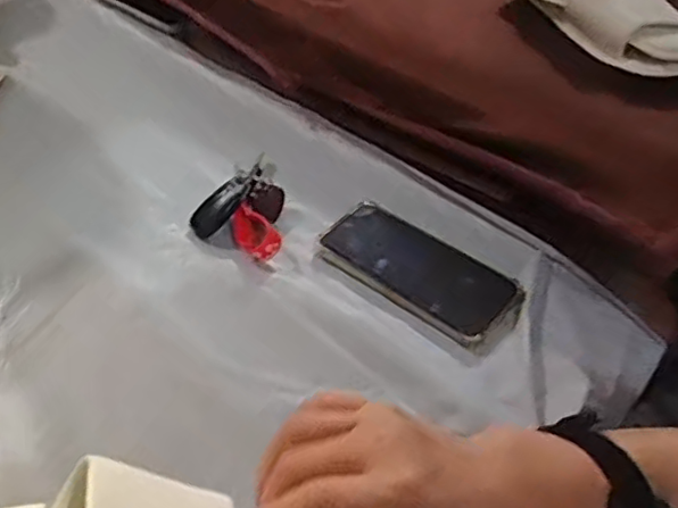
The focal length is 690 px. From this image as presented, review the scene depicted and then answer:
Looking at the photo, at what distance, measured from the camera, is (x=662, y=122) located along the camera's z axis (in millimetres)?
590

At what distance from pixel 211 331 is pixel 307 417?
0.230 meters

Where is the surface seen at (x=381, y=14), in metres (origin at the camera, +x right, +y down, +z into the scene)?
(0.046, -0.259, 0.748)

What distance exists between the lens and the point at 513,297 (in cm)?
56.6

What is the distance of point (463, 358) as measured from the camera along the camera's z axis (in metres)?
0.527

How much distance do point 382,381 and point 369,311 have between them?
0.065 meters

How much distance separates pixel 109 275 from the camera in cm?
56.6

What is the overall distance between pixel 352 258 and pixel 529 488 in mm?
295

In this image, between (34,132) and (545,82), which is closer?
(545,82)

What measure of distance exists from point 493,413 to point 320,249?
20.0cm

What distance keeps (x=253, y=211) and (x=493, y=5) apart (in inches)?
14.25

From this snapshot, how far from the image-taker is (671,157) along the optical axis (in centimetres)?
58.1

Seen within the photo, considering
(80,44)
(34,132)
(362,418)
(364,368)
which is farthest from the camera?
(80,44)

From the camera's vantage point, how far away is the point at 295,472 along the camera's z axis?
0.296 metres

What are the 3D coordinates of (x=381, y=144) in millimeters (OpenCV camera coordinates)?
(44, -114, 726)

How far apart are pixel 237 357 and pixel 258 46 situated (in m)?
0.409

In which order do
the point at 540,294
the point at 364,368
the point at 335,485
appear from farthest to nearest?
the point at 540,294
the point at 364,368
the point at 335,485

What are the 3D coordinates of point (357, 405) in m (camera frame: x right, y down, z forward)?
(0.008, 0.070, 0.323)

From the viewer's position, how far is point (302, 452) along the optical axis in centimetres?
30.0

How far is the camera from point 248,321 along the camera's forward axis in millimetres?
542

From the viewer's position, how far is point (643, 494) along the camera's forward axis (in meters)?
0.336

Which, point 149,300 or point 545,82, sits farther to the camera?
point 545,82
